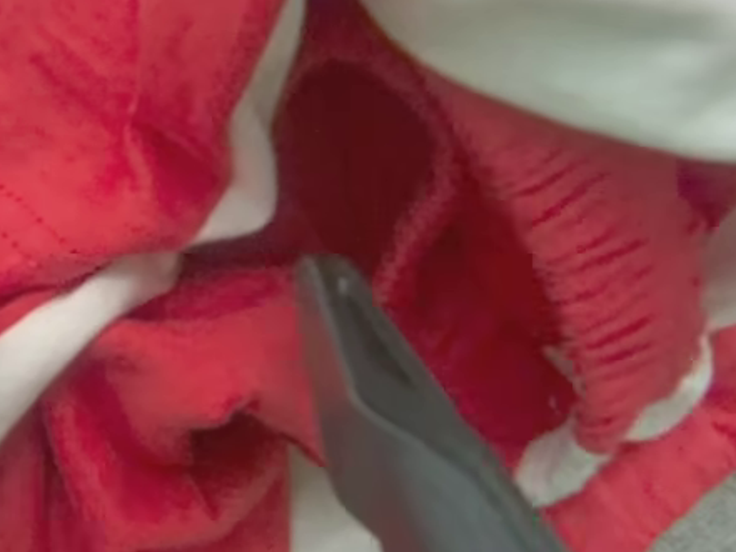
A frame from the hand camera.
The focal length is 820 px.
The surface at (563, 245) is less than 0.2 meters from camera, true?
yep

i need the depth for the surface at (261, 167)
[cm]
11.4

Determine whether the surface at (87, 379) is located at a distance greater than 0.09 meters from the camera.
yep

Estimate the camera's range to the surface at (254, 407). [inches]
4.4

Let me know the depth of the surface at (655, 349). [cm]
11.8

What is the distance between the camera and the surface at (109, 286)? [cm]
11.0

